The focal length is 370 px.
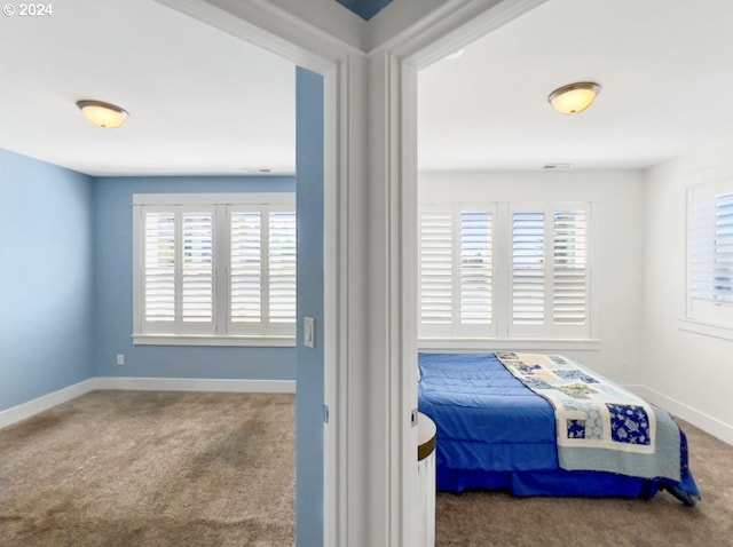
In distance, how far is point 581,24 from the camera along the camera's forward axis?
158 cm

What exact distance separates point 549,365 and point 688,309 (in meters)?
1.43

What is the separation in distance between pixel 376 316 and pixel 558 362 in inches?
107

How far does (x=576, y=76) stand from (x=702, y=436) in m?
3.03

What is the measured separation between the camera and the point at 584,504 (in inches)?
84.6

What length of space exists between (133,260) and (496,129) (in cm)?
396

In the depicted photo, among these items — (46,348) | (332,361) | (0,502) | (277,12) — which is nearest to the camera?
(277,12)

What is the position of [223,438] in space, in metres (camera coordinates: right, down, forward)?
(-1.15, 1.33, 2.96)

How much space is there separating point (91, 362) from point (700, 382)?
6035 mm

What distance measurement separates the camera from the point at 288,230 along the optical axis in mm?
4113

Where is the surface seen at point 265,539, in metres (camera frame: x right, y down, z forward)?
(-0.52, 1.36, 1.88)

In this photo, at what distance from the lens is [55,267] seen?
369cm

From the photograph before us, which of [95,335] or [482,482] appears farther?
[95,335]

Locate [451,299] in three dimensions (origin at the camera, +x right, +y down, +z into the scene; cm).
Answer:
(93, 28, 402)

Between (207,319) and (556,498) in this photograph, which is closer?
(556,498)

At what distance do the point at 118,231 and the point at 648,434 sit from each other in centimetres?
505

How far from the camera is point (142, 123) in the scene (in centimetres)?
265

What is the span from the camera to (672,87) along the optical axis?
7.00 feet

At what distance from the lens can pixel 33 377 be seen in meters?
3.47

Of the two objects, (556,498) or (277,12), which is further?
(556,498)

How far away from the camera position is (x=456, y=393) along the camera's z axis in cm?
242

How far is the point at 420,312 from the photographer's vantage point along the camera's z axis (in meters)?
4.01

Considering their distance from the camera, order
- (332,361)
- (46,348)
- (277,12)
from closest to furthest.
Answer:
1. (277,12)
2. (332,361)
3. (46,348)
